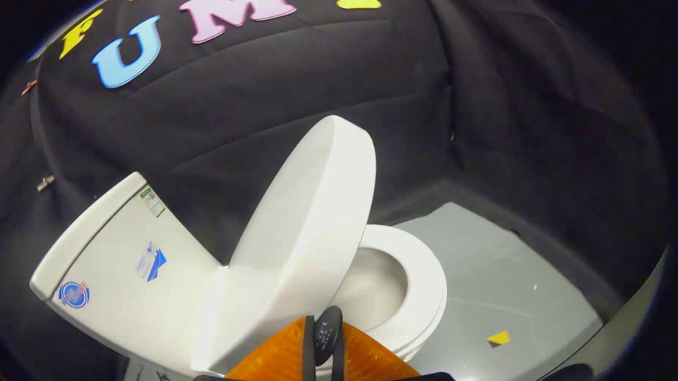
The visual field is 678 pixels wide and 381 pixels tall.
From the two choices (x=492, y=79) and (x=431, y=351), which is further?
(x=492, y=79)

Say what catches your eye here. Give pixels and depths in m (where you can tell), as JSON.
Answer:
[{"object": "grey floor", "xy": [509, 279], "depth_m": 0.467}, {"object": "white toilet lid", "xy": [306, 233]}, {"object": "seat", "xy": [429, 286]}, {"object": "tank", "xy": [125, 270], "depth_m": 0.241}]

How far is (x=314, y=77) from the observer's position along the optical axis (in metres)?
0.66

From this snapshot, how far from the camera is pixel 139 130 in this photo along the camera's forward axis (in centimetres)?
58.5

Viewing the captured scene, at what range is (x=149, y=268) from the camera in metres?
0.29

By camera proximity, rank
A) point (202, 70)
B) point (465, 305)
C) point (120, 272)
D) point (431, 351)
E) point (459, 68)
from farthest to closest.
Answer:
point (459, 68) > point (202, 70) > point (465, 305) > point (431, 351) > point (120, 272)

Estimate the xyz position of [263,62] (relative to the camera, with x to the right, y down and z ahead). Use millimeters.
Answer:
(-213, -449, 602)

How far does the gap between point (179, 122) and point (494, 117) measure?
3.304ft

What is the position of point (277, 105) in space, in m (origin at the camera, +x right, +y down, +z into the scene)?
(-0.182, -0.304, 0.681)

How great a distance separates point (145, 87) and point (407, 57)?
86.1cm

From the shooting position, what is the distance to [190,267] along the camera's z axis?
380mm

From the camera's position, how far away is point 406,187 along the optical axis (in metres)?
0.94

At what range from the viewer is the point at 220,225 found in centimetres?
84.4

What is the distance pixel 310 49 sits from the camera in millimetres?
611

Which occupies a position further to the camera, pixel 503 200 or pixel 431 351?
pixel 503 200

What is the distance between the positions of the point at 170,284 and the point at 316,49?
772 millimetres

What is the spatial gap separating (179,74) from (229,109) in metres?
0.23

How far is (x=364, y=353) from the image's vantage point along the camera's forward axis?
0.09 metres
